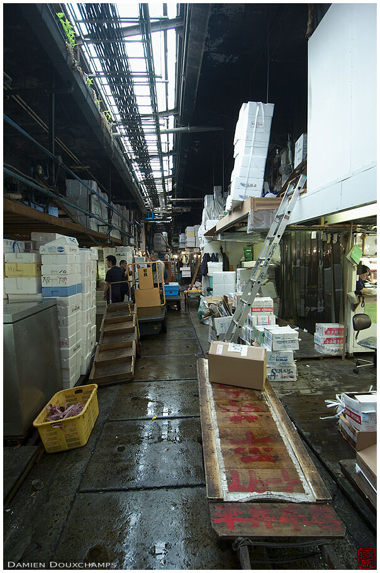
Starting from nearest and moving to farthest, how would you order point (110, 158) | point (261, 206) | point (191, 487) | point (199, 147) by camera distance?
point (191, 487) < point (261, 206) < point (110, 158) < point (199, 147)

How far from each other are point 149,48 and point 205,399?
5.72 metres

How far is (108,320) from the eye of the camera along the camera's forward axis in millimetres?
5992

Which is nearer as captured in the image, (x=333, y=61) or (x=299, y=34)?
(x=333, y=61)

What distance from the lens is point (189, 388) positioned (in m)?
4.72

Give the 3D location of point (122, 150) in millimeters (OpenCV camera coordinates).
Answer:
(-2173, -4418, 8398)

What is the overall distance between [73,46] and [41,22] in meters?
0.81

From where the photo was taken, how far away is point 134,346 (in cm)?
539

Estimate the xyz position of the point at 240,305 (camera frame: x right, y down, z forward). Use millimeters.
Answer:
(991, 368, 5129)

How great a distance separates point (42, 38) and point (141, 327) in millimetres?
6133

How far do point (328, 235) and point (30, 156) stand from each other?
8.70m

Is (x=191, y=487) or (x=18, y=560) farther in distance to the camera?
(x=191, y=487)

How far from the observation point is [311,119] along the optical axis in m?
3.78

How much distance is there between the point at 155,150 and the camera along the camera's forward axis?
9.11 meters

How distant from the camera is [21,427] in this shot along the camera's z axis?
121 inches

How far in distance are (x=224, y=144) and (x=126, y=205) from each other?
8373mm

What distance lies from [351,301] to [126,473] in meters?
5.07

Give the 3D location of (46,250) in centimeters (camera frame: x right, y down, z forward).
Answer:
(-225, -57, 407)

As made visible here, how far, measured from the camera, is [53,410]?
10.8 ft

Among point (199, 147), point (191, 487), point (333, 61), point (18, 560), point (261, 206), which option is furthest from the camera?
point (199, 147)

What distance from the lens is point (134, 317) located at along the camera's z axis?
6.08 metres

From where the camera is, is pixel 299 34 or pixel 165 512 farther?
pixel 299 34

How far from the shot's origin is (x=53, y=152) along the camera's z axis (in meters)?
5.12
